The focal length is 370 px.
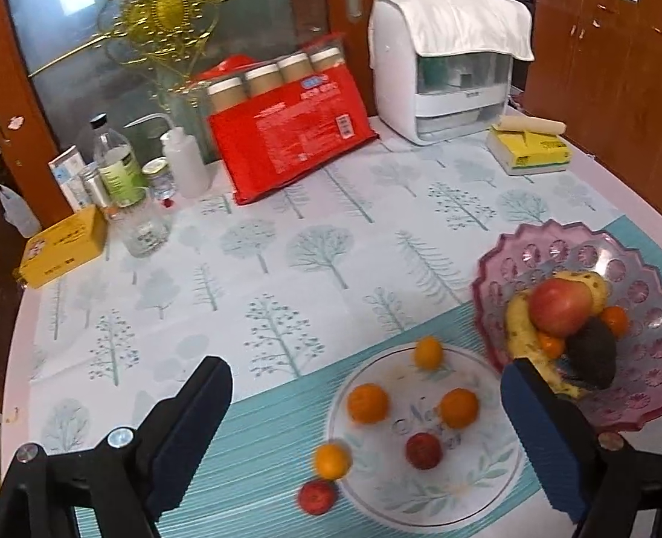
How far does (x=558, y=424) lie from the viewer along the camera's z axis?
0.232 ft

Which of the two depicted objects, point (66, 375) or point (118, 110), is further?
point (118, 110)

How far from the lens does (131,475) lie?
0.06 meters

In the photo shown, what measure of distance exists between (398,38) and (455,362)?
1.637ft

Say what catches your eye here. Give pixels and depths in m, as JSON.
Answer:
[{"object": "tree-patterned counter", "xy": [267, 288], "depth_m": 0.475}, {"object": "pale round plate", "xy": [424, 505], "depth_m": 0.282}, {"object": "red package", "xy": [292, 142], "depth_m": 0.576}, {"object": "dark avocado-like fruit", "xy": [594, 350], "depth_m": 0.302}, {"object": "white appliance", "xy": [449, 89], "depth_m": 0.581}, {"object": "small red fruit", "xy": [423, 449], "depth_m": 0.296}]

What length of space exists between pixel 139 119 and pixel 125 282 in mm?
261

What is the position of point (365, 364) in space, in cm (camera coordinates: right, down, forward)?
(3.6, 10.3, 39.0)

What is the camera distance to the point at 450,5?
483 mm

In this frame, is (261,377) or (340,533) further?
(261,377)

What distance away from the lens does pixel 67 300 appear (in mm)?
504

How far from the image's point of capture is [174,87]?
61.0 centimetres

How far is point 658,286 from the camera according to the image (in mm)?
322

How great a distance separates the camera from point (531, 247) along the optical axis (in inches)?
15.91

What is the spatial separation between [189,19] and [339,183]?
16.59 inches

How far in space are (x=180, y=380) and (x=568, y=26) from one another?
2360mm

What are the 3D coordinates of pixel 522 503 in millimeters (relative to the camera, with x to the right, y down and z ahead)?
(174, 222, 263)

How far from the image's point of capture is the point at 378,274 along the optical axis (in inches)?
18.57

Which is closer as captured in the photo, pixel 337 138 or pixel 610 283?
pixel 610 283
